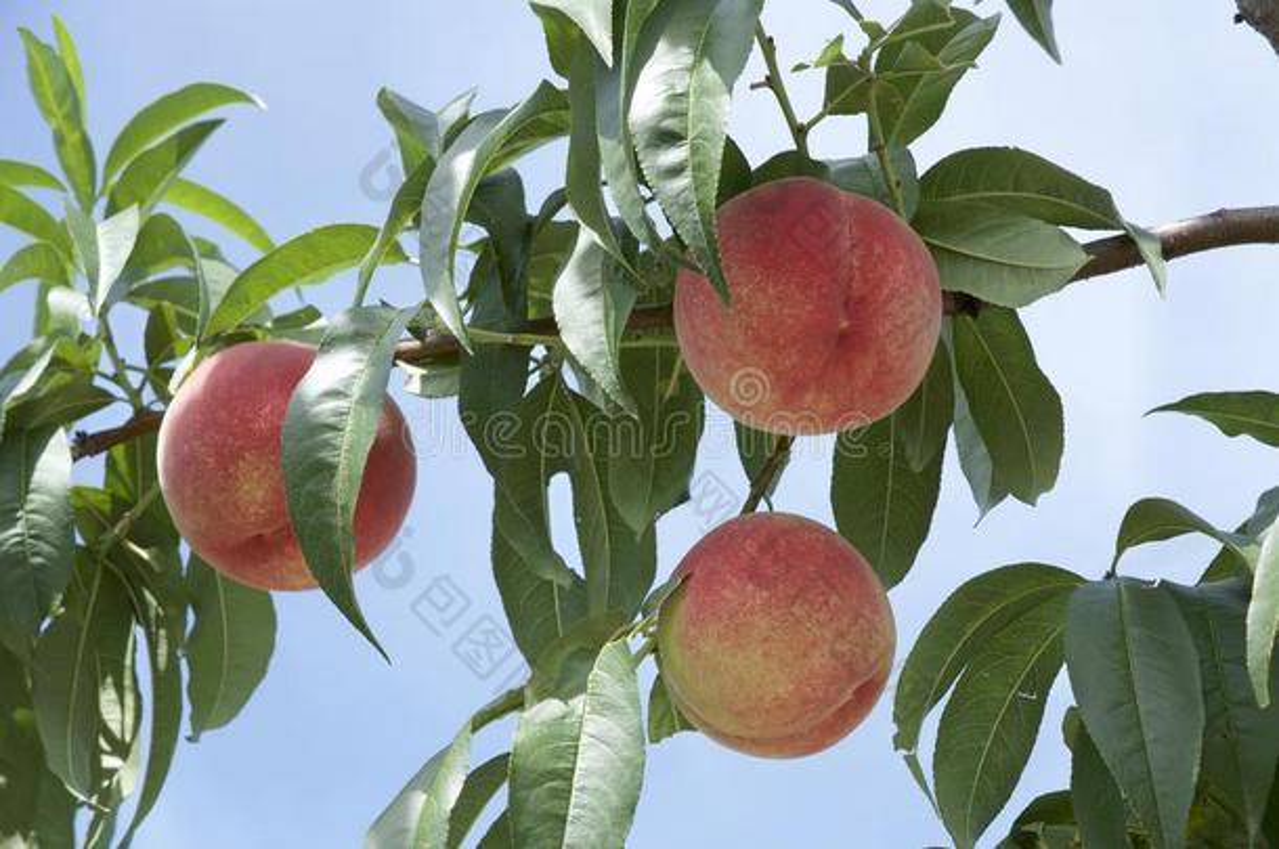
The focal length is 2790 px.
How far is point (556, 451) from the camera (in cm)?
86.8
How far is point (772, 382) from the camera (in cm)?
78.4
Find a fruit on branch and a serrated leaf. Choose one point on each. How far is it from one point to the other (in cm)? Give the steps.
Fruit on branch: pixel (252, 470), depth ≈ 86.9 cm
Serrated leaf: pixel (338, 445), depth ≈ 74.5 cm
Difference across the image ≈ 4.1 cm
Depth difference = 86.9 - 74.5 = 12.4 cm
Straight-line distance = sqrt(difference across the image^2 + depth difference^2) = sqrt(4.1^2 + 12.4^2) = 13.1 cm
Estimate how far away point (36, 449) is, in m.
0.934
